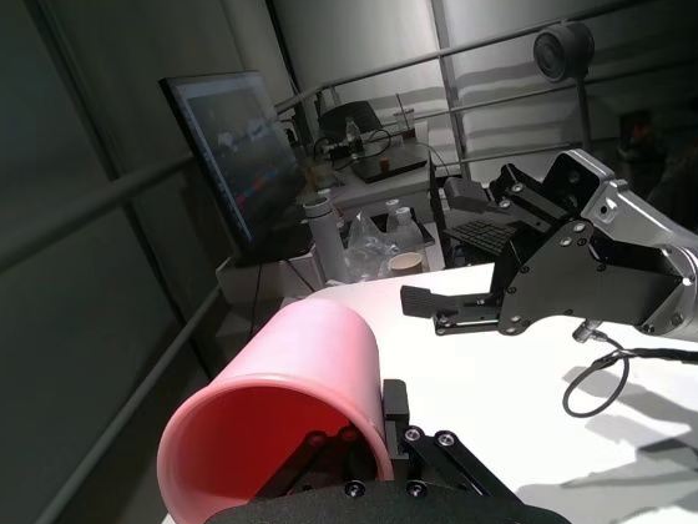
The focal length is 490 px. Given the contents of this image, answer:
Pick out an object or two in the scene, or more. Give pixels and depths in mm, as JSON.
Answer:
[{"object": "monitor", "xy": [223, 145], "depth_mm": 1030}, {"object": "cup", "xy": [287, 402], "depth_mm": 194}]

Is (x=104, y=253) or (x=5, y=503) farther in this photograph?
(x=104, y=253)

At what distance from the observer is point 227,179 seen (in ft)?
3.232

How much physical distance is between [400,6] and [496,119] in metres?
0.854

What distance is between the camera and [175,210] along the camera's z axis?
1471 mm

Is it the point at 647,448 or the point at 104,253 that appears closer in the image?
the point at 647,448

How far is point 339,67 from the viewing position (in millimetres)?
3000

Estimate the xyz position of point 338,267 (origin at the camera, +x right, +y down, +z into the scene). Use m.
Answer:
(-0.025, 0.013, 1.173)

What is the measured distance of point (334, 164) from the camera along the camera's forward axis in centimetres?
202.5

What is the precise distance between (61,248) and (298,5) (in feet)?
7.925

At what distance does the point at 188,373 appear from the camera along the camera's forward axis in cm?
144.9

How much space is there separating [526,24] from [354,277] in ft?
7.122

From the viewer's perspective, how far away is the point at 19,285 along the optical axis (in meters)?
0.901

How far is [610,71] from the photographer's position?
2597 mm

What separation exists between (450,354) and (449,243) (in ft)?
2.883

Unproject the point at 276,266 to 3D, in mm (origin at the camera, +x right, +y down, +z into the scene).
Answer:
(-179, 11, 1201)

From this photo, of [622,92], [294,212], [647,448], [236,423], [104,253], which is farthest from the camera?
[622,92]

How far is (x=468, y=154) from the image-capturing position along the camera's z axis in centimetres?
305.1
